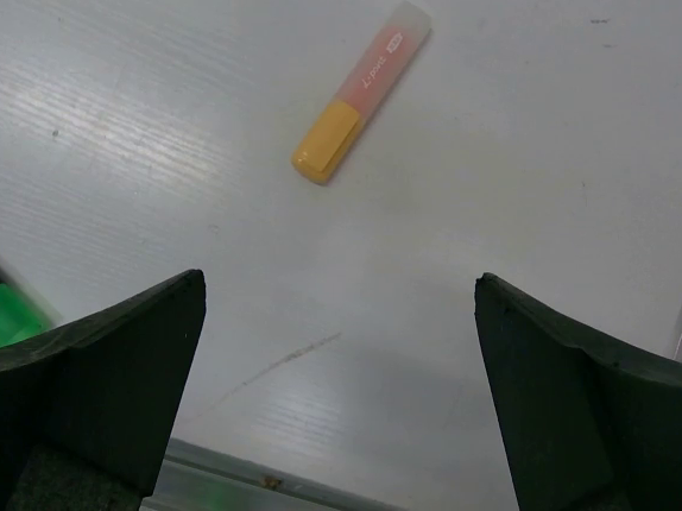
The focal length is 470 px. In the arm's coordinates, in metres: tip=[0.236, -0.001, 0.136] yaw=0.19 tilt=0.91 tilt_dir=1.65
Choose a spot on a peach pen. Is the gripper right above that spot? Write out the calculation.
Peach pen: at (361, 92)
Spot straight below the gripper: (317, 262)
Error right in the picture ≈ 0.024 m
Error up in the picture ≈ 0.097 m
Picture right, in the arm's axes = (cos(yaw), sin(yaw)) = (cos(0.19), sin(0.19)) = (0.982, 0.189)
Picture up, in the arm's axes = (-sin(yaw), cos(yaw)) = (-0.189, 0.982)
Move = error right × picture right + error up × picture up = 0.024 × (0.982, 0.189) + 0.097 × (-0.189, 0.982) = (0.005, 0.100) m
New position = tip + move = (0.236, -0.001) + (0.005, 0.100) = (0.241, 0.099) m
Distance to move = √(0.005² + 0.100²) = 0.100 m
Lined up (within 0.02 m)? 0.100 ≥ 0.02, so no
